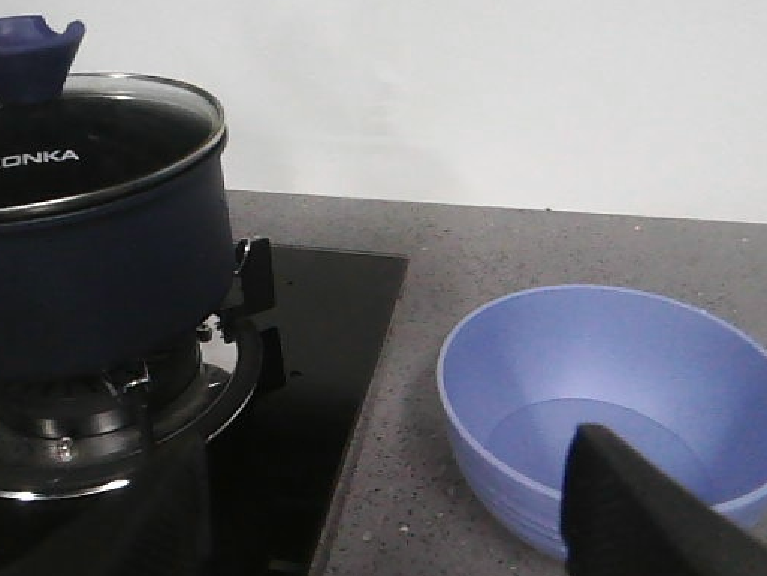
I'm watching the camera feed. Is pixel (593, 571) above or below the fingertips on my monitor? below
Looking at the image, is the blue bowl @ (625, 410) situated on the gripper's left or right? right
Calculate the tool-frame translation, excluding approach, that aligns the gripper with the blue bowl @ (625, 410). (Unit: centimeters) right: 12.4 / down: 12.7
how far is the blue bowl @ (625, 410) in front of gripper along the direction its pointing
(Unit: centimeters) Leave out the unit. 23.5
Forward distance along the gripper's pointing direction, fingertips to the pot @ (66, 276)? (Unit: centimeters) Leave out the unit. 18.3
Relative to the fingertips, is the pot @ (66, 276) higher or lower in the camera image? higher
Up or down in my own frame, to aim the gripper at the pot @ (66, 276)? down
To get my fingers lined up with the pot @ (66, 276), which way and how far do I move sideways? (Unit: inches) left: 5.1
